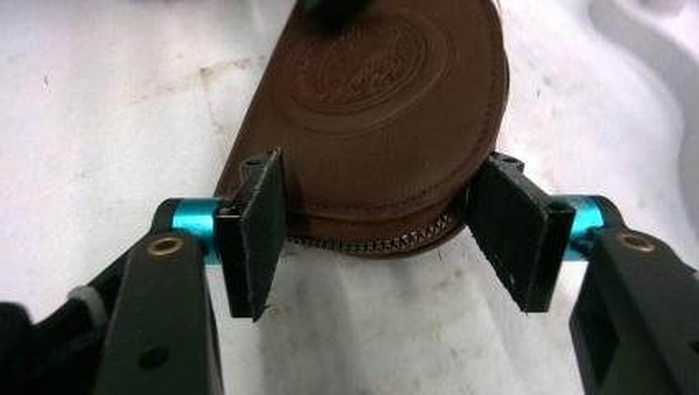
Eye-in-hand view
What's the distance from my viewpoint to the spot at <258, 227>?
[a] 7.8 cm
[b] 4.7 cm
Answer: a
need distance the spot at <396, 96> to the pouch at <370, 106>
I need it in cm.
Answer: 0.8 cm
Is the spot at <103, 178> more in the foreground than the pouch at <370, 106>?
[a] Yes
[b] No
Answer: b
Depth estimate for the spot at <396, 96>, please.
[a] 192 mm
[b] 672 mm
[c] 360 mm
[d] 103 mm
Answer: d
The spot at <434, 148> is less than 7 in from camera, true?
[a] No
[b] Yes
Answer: b
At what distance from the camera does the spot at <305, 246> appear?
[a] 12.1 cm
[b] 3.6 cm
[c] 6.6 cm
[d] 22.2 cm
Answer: a
